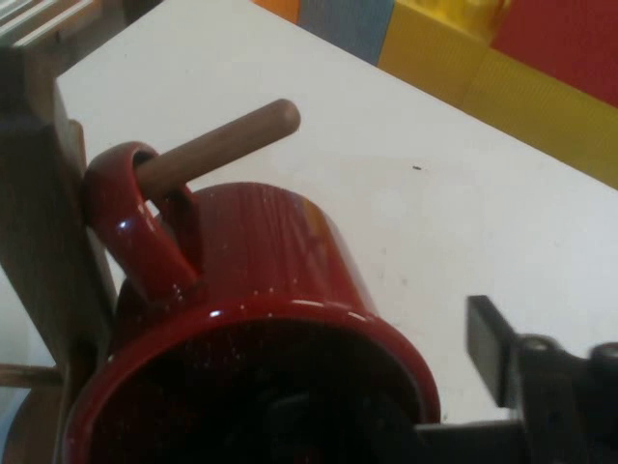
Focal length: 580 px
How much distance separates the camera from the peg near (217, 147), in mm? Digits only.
149
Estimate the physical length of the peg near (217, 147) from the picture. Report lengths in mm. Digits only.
45
